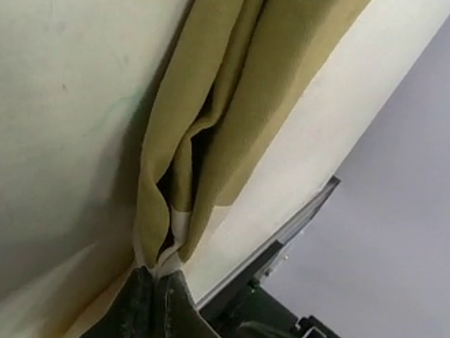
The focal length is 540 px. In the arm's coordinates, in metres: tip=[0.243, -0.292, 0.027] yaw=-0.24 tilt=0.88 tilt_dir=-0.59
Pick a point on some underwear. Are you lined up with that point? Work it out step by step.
Underwear: at (290, 28)
Where the gripper would land if it went straight down: (107, 224)
Offset right in the picture ≈ 0.044 m
Offset up in the picture ≈ 0.058 m
Picture right, in the arm's axes = (cos(yaw), sin(yaw)) = (cos(-0.24), sin(-0.24)) = (0.971, -0.238)
Picture up, in the arm's axes = (-sin(yaw), cos(yaw)) = (0.238, 0.971)
Move = offset right * picture right + offset up * picture up = 0.044 * (0.971, -0.238) + 0.058 * (0.238, 0.971) = (0.057, 0.046) m
Target = tip + move = (0.243, -0.292) + (0.057, 0.046) = (0.300, -0.246) m
Length of the move = sqrt(0.057^2 + 0.046^2) = 0.073 m
Lined up (within 0.02 m)? 0.073 >= 0.02, so no
